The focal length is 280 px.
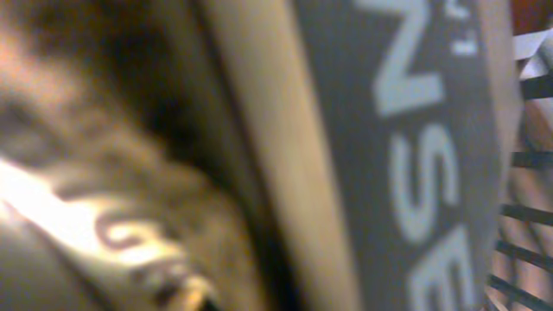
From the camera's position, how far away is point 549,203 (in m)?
0.136

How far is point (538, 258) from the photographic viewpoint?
0.527 ft

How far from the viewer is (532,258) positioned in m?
0.164

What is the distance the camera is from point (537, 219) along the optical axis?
14.7cm

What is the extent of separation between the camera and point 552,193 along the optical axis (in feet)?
0.439
